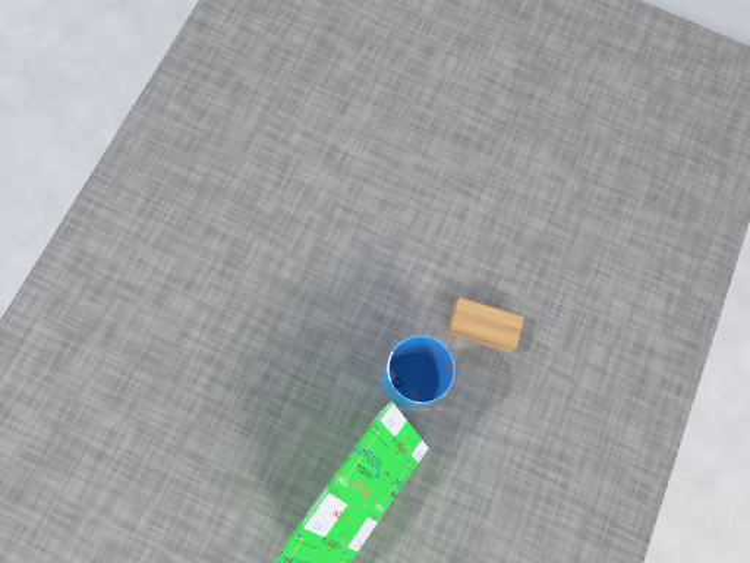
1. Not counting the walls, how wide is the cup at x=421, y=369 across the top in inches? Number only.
2.0
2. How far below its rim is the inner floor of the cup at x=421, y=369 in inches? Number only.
2.9
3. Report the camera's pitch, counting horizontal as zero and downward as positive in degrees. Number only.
75
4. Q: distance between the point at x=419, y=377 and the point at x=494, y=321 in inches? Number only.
3.3
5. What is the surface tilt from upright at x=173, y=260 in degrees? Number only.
90
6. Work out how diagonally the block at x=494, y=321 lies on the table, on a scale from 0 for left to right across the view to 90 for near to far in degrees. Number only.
16
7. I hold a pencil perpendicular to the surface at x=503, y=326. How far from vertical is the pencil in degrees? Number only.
0
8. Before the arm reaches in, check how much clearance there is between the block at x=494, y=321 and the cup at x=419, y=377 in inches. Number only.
1.2
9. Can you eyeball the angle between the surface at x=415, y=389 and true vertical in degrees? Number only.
90
